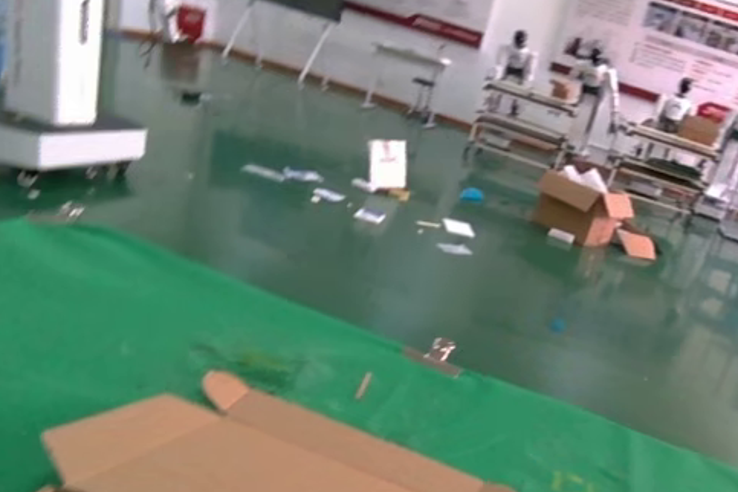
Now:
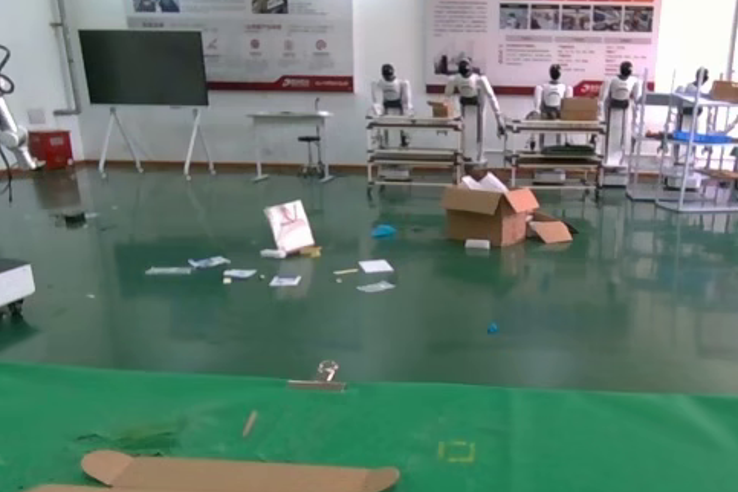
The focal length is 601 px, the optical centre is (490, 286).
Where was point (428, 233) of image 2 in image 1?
[512, 208]
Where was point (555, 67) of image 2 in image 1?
[686, 81]
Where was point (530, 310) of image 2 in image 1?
[596, 318]
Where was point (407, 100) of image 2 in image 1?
[530, 71]
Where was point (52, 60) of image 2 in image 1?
out of view
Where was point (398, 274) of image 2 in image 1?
[475, 241]
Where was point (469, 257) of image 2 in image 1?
[549, 246]
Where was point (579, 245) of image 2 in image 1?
[657, 265]
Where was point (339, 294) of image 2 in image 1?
[416, 244]
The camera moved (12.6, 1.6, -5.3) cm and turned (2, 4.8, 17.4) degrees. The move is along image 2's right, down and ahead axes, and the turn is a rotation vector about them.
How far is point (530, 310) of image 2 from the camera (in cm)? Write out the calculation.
Same point in image 1: (596, 318)
Lens distortion: small
Corrected for the turn = (596, 318) rotated by (-2, -4.8, -17.4) degrees = (553, 313)
Disparity in x = 553 − 530 = 23 px
Pixels from centre = 553 − 490 = 63 px
Depth = (focal length × move right − pixels from centre × move ahead) ÷ disparity = (601 × 12.6 − 63 × (-5.3)) ÷ 23 = (7572.6 − (-333.9)) ÷ 23 = 7906.5 ÷ 23 = 343.8 cm
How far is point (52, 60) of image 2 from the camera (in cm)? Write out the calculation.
Same point in image 1: out of view, so can't triangulate
Depth ≈ 647.5 cm
